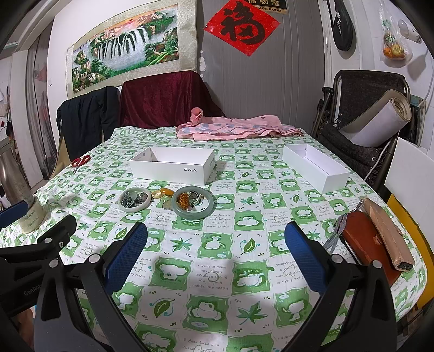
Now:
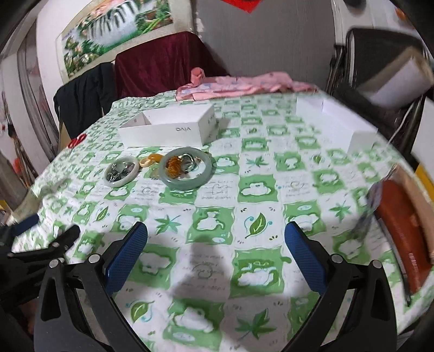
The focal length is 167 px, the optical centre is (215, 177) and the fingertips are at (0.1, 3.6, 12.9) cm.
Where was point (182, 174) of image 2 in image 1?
[189, 207]
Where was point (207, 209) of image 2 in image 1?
[211, 234]
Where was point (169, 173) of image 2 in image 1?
[180, 205]
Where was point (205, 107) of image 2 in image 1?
[208, 152]
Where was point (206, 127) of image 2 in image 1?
[208, 170]
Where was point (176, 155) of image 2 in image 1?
[185, 192]
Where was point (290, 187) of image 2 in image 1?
[273, 220]
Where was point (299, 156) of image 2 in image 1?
[281, 196]
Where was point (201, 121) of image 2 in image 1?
[205, 165]
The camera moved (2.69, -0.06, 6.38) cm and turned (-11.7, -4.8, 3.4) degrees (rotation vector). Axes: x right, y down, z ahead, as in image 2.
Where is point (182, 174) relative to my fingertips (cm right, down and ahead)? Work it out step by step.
In image 1: (189, 207)
Lens distortion: small
Without the rotation = (189, 207) rotated by (11.7, 4.8, -3.4) degrees = (204, 174)
Shift in x = 204 - 182 = 22 px
Pixels from centre = 204 - 215 = -11 px
Depth = (focal length · move right - pixels from centre · move ahead) / shift = (167 · 2.69 - (-11) · 6.38) / 22 = (449.23 - (-70.18)) / 22 = 519.41 / 22 = 23.6 cm
Right of the camera = (x - centre x) · depth / focal length = (182 - 215) · 23.6 / 167 = -4.7 cm
Down from the camera = (y - centre y) · depth / focal length = (174 - 177) · 23.6 / 167 = -0.4 cm
Offset = (right, down, depth) - fingertips = (-4.7, -0.4, 23.6) - (0.1, 3.6, 12.9) = (-4.8, -4.0, 10.7) cm
If I closed now, would that point be between the fingertips? no
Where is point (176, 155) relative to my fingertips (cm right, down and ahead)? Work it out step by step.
In image 1: (185, 192)
Lens distortion: small
Without the rotation = (185, 192) rotated by (11.7, 4.8, -3.4) degrees = (199, 159)
Shift in x = 199 - 176 = 23 px
Pixels from centre = 199 - 215 = -16 px
Depth = (focal length · move right - pixels from centre · move ahead) / shift = (167 · 2.69 - (-16) · 6.38) / 23 = (449.23 - (-102.08)) / 23 = 551.31 / 23 = 24.0 cm
Right of the camera ≈ -5.8 cm
Down from the camera ≈ -3.2 cm
Offset = (right, down, depth) - fingertips = (-5.8, -3.2, 24.0) - (0.1, 3.6, 12.9) = (-5.9, -6.8, 11.1) cm
If I closed now, would that point be between the fingertips? no
